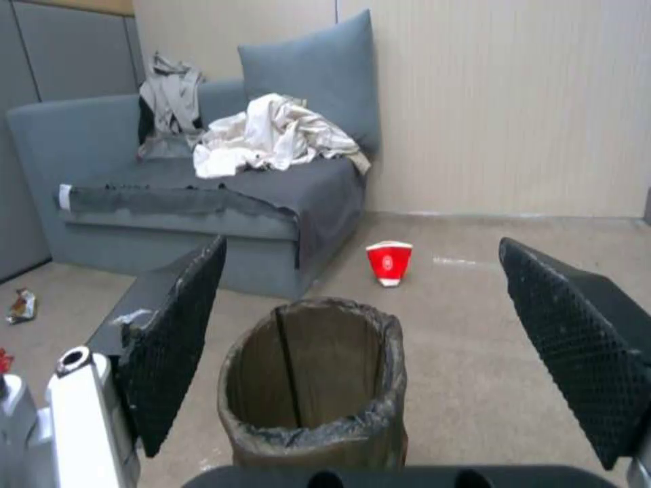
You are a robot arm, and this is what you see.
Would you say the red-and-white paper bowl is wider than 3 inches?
Yes.
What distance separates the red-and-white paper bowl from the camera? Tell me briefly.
About 43.4 inches from the camera.
